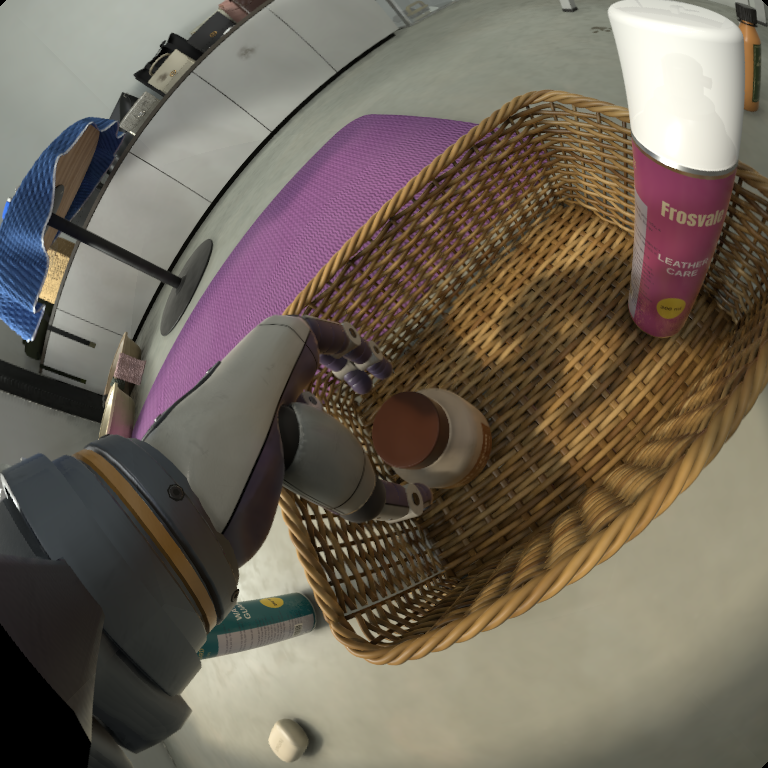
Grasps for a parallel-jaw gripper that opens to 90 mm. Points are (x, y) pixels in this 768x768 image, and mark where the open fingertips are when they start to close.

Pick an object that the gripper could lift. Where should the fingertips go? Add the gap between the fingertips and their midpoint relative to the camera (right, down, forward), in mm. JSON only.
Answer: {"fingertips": [[276, 713], [312, 761]], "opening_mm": 90, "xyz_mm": [-122, 478, 236]}

